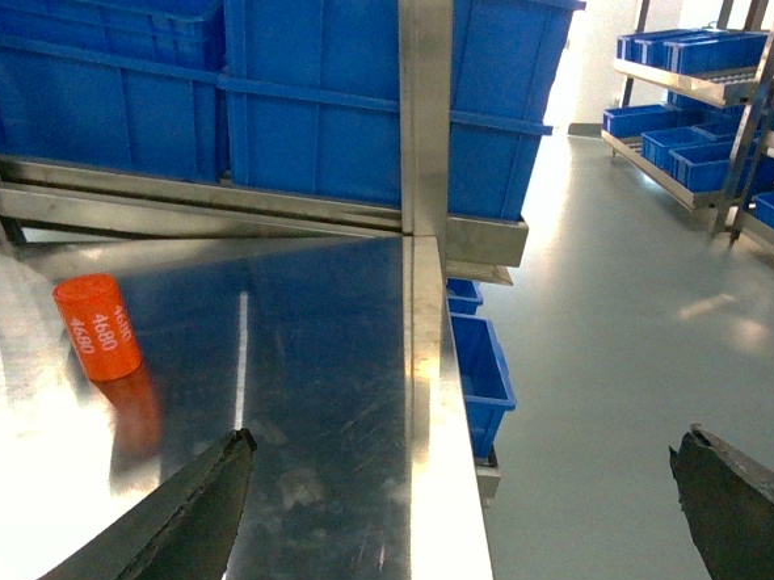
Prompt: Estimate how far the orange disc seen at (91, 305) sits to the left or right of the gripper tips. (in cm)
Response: 27.8 centimeters to the left, approximately.

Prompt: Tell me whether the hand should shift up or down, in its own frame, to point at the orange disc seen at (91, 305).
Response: Move the gripper down.

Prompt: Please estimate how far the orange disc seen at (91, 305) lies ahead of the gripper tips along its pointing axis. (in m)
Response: 0.299 meters along the approach axis.

